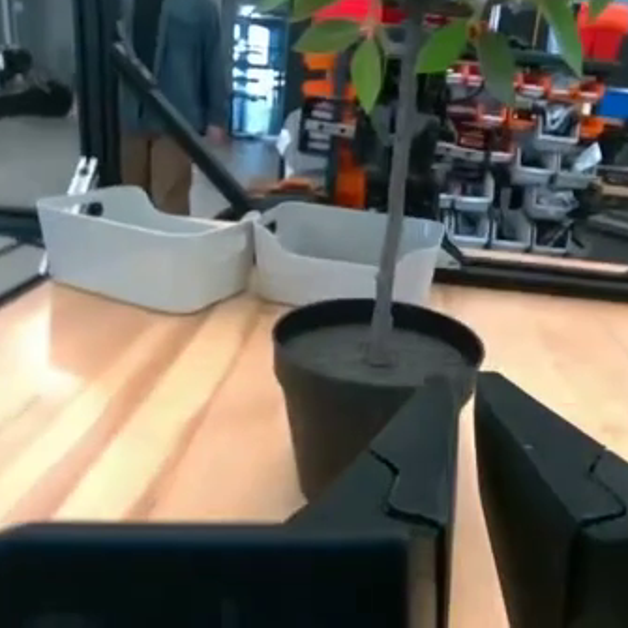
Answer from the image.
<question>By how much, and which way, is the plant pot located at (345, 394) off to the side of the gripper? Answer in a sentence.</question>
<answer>That's 0.04 m left.</answer>
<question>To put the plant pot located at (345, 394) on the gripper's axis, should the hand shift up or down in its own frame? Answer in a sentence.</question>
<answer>Move the gripper down.</answer>
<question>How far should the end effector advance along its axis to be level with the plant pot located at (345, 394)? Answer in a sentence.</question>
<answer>It's 0.16 m.</answer>
